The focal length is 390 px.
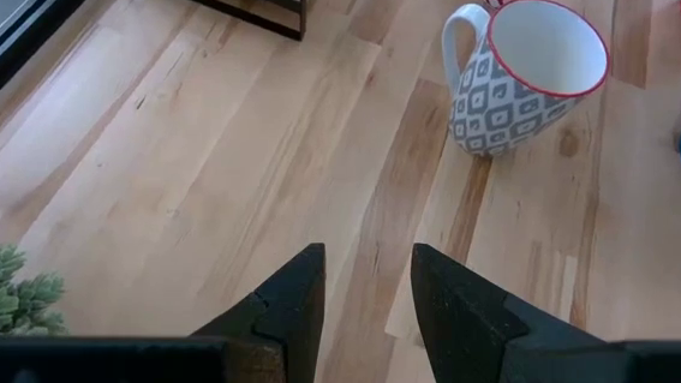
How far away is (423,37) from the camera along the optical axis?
39.1 cm

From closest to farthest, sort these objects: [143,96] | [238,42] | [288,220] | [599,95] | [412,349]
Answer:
[412,349] < [288,220] < [143,96] < [238,42] < [599,95]

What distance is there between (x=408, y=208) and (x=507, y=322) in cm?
25.4

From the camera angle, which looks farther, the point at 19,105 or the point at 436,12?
the point at 436,12

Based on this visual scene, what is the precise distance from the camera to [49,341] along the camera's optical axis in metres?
0.035

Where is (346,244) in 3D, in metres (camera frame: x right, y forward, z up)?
(0.004, 0.300, -0.041)

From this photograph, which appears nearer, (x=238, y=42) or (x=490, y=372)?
(x=490, y=372)

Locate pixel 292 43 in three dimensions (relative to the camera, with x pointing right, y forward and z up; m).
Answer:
(-0.046, 0.369, 0.140)

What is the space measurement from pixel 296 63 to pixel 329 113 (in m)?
0.062

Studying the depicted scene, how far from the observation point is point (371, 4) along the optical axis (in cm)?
40.1

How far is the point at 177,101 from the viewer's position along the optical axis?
13.06 inches

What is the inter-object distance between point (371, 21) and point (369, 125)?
12.3 centimetres

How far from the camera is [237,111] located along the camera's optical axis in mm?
335

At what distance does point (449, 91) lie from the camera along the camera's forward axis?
1.206ft

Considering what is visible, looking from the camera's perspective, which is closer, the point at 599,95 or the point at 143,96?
the point at 143,96

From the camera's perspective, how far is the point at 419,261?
0.099 metres

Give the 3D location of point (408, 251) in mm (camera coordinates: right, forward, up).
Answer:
(53, 303, -47)

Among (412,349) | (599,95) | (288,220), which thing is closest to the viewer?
(412,349)

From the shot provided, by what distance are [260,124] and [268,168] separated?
43 mm

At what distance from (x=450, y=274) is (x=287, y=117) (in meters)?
0.275

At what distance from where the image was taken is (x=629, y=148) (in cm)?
36.6

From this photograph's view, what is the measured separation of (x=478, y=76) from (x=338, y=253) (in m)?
0.165

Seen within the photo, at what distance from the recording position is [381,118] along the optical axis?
348 millimetres
